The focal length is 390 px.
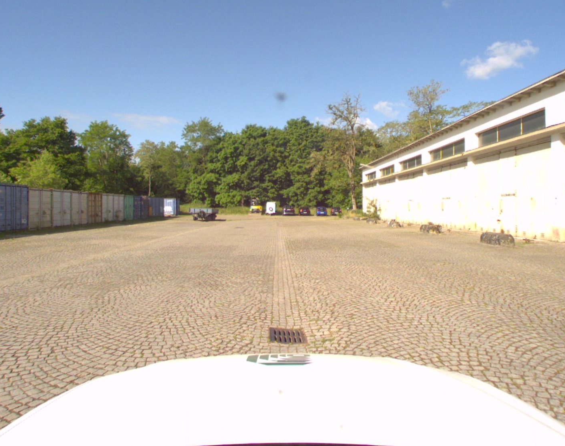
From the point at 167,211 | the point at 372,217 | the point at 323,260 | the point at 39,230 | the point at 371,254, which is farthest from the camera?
the point at 167,211

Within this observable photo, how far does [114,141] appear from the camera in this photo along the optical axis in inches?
2699

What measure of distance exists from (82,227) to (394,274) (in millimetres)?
25011

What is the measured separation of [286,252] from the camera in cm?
1342

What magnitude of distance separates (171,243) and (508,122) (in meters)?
15.1

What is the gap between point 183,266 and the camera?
9.86 meters

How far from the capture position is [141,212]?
41.7 m

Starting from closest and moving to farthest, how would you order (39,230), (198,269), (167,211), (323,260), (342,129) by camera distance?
1. (198,269)
2. (323,260)
3. (39,230)
4. (342,129)
5. (167,211)

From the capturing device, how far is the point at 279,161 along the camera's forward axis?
74414 millimetres

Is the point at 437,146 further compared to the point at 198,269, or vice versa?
the point at 437,146

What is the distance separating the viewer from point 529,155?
49.9ft

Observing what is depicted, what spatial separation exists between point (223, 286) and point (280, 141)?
6889 centimetres

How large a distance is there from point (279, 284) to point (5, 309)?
453 cm

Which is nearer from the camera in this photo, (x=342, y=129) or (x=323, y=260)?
(x=323, y=260)

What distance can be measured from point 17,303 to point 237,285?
3658 mm

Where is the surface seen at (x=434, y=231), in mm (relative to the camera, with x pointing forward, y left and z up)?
(18895, -7245, -363)

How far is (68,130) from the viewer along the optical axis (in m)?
52.9

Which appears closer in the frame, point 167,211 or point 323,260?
point 323,260

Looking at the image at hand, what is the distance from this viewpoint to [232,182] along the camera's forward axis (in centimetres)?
7067

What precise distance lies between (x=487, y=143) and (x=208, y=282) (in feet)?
52.5

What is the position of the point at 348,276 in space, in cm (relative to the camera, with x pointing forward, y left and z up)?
(836, -138, -112)

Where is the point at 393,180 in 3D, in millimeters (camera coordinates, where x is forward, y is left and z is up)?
(32876, -9236, 3577)

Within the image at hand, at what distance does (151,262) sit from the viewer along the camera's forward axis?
1045 cm
